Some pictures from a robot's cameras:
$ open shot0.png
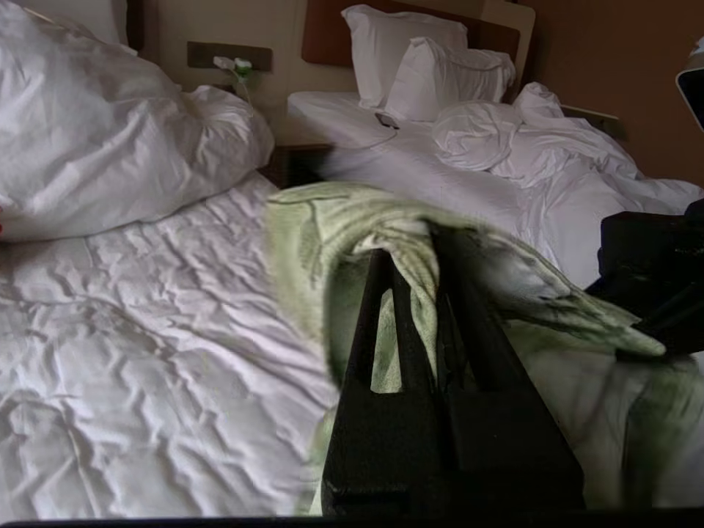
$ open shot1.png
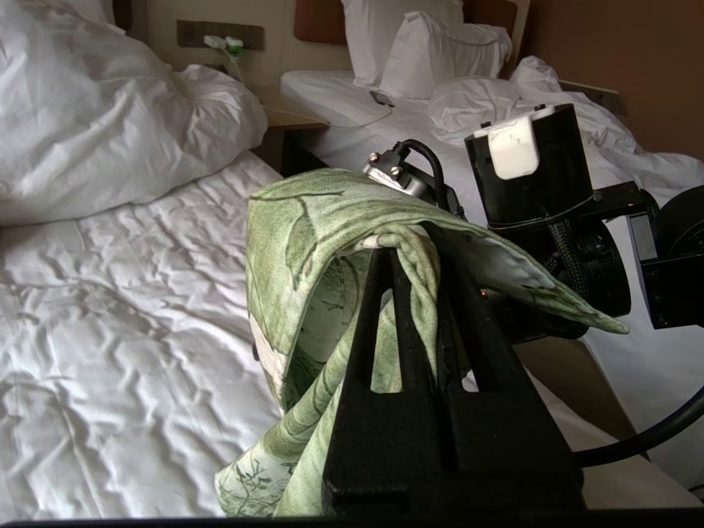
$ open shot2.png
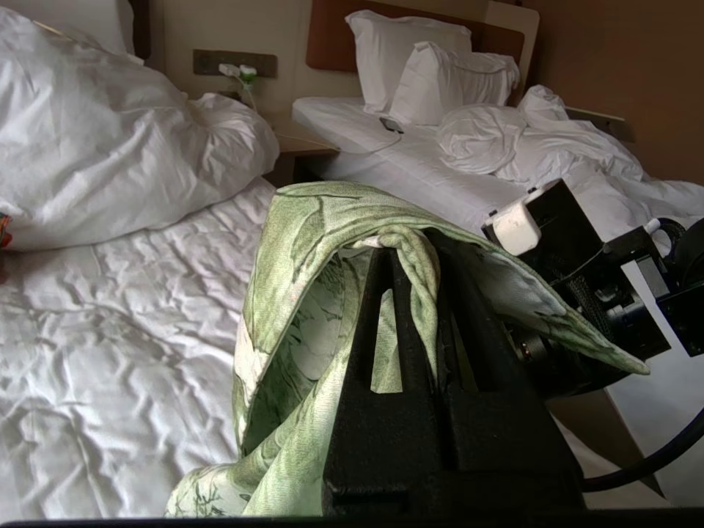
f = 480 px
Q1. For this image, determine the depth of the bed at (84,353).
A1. 65.7 centimetres

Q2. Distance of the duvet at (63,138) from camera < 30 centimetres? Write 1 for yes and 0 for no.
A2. 0

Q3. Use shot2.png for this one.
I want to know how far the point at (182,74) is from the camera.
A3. 178.9 centimetres

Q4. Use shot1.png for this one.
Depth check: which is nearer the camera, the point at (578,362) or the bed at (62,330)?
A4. The bed at (62,330)

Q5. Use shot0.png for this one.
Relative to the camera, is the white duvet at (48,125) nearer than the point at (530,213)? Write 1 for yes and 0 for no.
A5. 1

